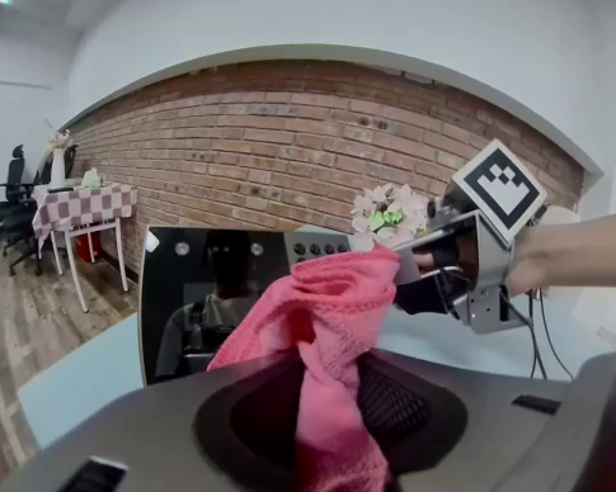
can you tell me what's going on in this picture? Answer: a gripper is holding up a cloth in a room with a brick wall, and there's another hand-held device with a square black and white marker on the right.
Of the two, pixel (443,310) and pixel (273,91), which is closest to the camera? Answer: Pixel (443,310)
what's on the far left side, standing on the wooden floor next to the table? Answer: a black office chair
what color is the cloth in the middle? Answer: it's pink.
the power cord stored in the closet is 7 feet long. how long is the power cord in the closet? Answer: it's 7 feet long.
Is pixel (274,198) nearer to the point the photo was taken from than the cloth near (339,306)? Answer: No
